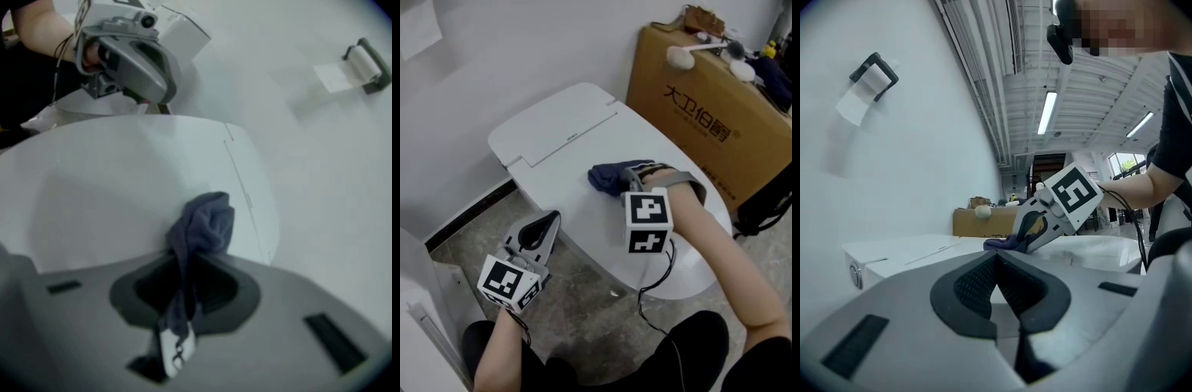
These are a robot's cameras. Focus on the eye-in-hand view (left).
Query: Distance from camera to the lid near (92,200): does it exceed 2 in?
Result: yes
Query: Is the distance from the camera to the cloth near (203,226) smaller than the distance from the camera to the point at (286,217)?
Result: yes
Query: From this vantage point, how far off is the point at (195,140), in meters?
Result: 0.163 m
